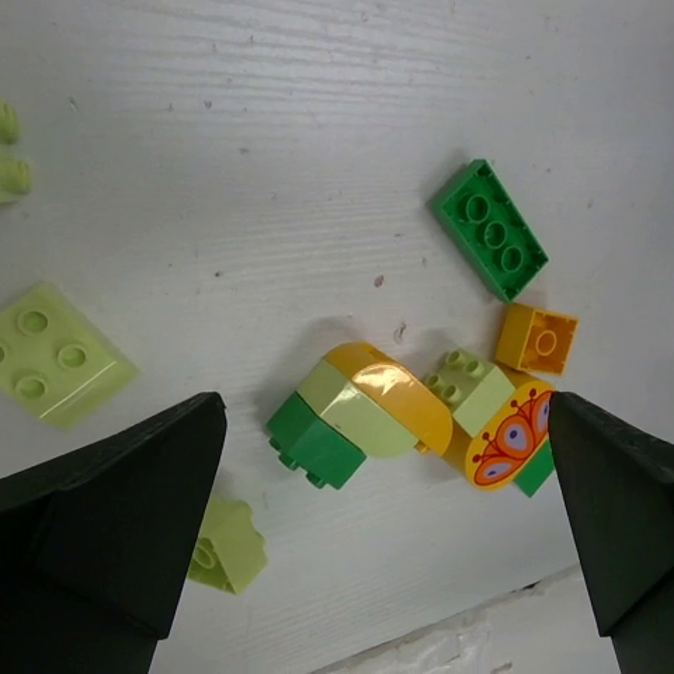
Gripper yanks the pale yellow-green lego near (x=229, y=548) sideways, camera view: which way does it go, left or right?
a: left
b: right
b
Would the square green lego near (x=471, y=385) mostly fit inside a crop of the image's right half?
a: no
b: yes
b
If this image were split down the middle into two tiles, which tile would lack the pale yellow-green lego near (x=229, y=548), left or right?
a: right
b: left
a
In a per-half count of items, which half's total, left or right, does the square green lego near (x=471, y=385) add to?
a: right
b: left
a
